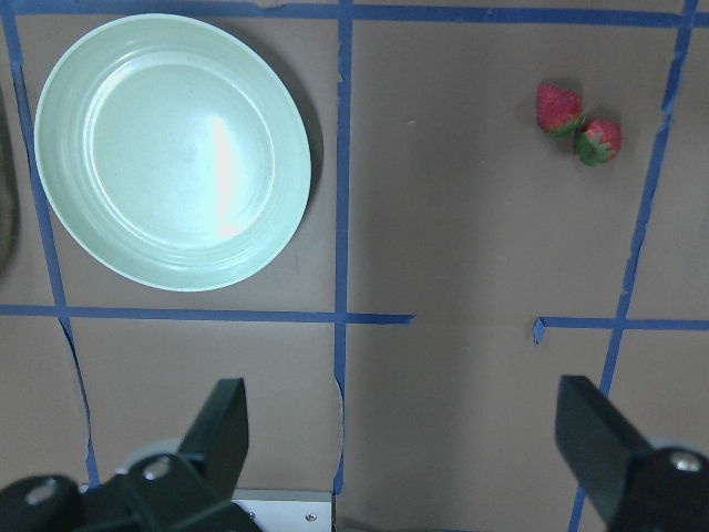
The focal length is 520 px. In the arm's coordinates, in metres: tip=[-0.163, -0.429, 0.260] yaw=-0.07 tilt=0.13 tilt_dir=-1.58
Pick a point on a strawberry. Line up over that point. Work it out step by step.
Strawberry: pixel (559, 110)
Where the gripper would land: (381, 203)
Gap right in the image ~ 0.123 m
Gap up in the image ~ 0.069 m
Image right, in the arm's axes = (cos(yaw), sin(yaw)) = (cos(-0.07), sin(-0.07)) = (0.998, -0.070)
Image up, in the arm's axes = (-sin(yaw), cos(yaw)) = (0.070, 0.998)
Move = gap right * image right + gap up * image up = 0.123 * (0.998, -0.070) + 0.069 * (0.070, 0.998) = (0.128, 0.060) m
Target = tip + move = (-0.163, -0.429) + (0.128, 0.060) = (-0.035, -0.369) m
Distance to move = sqrt(0.128**2 + 0.060**2) = 0.141 m
Lined up to begin with (within 0.02 m)? 0.141 >= 0.02, so no
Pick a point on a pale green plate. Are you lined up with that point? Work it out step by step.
Pale green plate: pixel (171, 141)
Where the gripper would land: (381, 203)
Gap right in the image ~ -0.157 m
Gap up in the image ~ 0.052 m
Image right, in the arm's axes = (cos(yaw), sin(yaw)) = (cos(-0.07), sin(-0.07)) = (0.998, -0.070)
Image up, in the arm's axes = (-sin(yaw), cos(yaw)) = (0.070, 0.998)
Move = gap right * image right + gap up * image up = -0.157 * (0.998, -0.070) + 0.052 * (0.070, 0.998) = (-0.153, 0.063) m
Target = tip + move = (-0.163, -0.429) + (-0.153, 0.063) = (-0.316, -0.366) m
Distance to move = sqrt((-0.153)**2 + 0.063**2) = 0.165 m
Lined up (within 0.02 m)? 0.165 >= 0.02, so no
